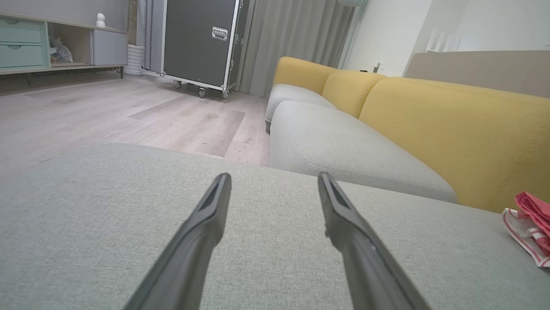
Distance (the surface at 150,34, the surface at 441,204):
386 cm.
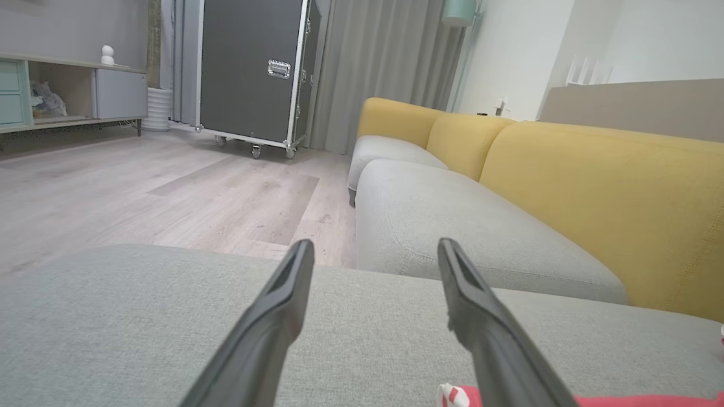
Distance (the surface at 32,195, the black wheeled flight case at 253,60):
159 cm.
